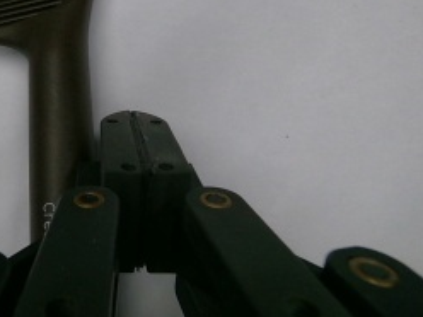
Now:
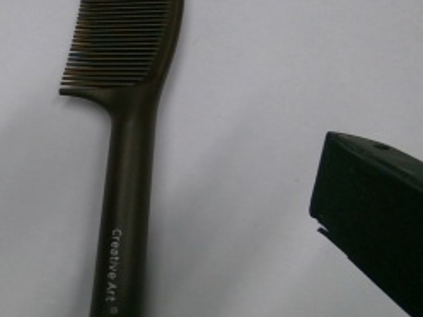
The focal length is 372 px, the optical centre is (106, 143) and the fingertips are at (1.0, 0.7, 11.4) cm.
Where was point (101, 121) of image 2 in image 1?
[16, 70]
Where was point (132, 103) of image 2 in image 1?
[52, 30]
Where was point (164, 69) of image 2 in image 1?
out of view
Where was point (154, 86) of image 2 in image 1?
[77, 5]
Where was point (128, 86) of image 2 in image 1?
[45, 13]
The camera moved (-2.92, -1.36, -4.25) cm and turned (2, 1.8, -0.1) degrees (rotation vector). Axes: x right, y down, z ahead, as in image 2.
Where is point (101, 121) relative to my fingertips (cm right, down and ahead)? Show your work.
Match in image 1: (16, 70)
Lens distortion: small
With the camera's turn undone = (16, 70) rotated by (-2, -1.8, 0.1) degrees = (4, 83)
Parallax in x = 4 - 101 = -97 px
Pixels from centre = 4 - 106 = -102 px
Depth = (focal length * move right - pixels from centre * move ahead) / parallax = (372 * (-2.92) - (-102) * (-4.25)) / (-97) = (-1086.24 - 433.5) / (-97) = -1519.74 / (-97) = 15.7 cm
Right of the camera = (x - centre x) * depth / focal length = (101 - 106) * 15.7 / 372 = -0.2 cm
Down from the camera = (y - centre y) * depth / focal length = (121 - 143) * 15.7 / 372 = -0.9 cm
Offset = (right, down, depth) - fingertips = (-0.2, -0.9, 15.7) - (1.0, 0.7, 11.4) = (-1.2, -1.6, 4.3) cm
Would closing now pinch that exact spot? no
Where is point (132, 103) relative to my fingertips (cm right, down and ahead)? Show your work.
Match in image 1: (52, 30)
Lens distortion: small
With the camera's turn undone = (52, 30) rotated by (-2, -1.8, 0.1) degrees = (41, 43)
Parallax in x = 41 - 132 = -91 px
Pixels from centre = 41 - 106 = -65 px
Depth = (focal length * move right - pixels from centre * move ahead) / parallax = (372 * (-2.92) - (-65) * (-4.25)) / (-91) = (-1086.24 - 276.25) / (-91) = -1362.49 / (-91) = 15.0 cm
Right of the camera = (x - centre x) * depth / focal length = (132 - 106) * 15.0 / 372 = 1.0 cm
Down from the camera = (y - centre y) * depth / focal length = (103 - 143) * 15.0 / 372 = -1.6 cm
Offset = (right, down, depth) - fingertips = (1.0, -1.6, 15.0) - (1.0, 0.7, 11.4) = (0.0, -2.3, 3.6) cm
Would closing now pinch that exact spot? no
